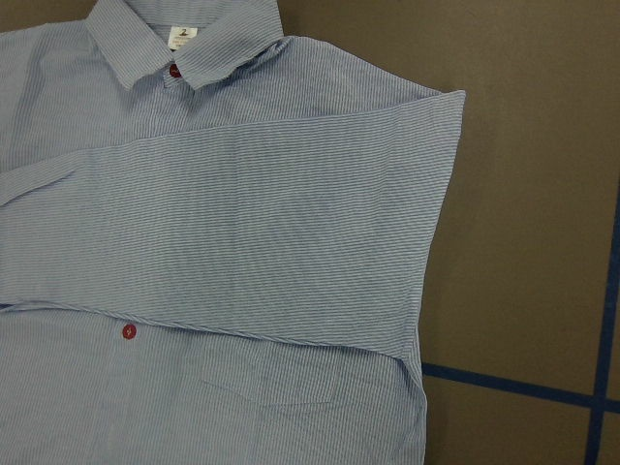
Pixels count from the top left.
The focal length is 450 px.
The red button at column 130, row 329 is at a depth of 0.381 metres.
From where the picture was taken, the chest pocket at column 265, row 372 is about 0.363 metres away.
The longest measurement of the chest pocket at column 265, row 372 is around 0.115 metres.
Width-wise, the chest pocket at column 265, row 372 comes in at 0.052 metres.
